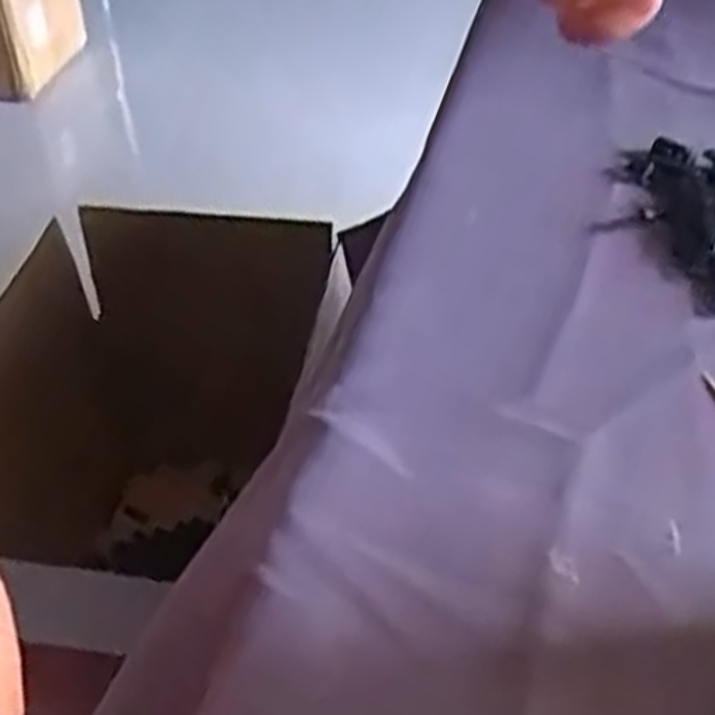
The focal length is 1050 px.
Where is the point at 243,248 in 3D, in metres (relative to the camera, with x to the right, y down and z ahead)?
(-0.097, -0.091, 0.896)

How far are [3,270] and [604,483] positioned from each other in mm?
1501

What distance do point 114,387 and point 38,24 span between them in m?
0.786

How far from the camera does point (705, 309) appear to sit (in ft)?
1.436

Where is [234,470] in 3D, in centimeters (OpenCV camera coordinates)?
(-12.0, 11.1, 102.5)

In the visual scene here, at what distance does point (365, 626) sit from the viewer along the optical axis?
322mm

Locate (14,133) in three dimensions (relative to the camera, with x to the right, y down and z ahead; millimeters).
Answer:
(-526, -342, 1629)

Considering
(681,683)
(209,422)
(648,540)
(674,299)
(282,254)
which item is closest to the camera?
(681,683)

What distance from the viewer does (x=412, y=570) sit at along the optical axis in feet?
1.104

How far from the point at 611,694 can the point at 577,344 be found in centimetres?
24.3

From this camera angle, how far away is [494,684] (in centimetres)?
30.6

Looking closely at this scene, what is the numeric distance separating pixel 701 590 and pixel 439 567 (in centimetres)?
8.0

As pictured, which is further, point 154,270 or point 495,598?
point 154,270

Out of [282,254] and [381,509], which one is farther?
[282,254]

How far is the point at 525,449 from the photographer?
0.370 m

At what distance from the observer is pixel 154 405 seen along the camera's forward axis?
1.028 meters

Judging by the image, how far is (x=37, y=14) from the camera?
5.142 ft

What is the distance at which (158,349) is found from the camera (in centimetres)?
100.2

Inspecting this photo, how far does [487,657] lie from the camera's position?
0.312 meters

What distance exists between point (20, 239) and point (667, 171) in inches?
52.62

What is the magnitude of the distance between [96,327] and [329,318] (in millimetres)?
255

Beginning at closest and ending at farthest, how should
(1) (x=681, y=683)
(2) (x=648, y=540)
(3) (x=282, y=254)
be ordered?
(1) (x=681, y=683)
(2) (x=648, y=540)
(3) (x=282, y=254)
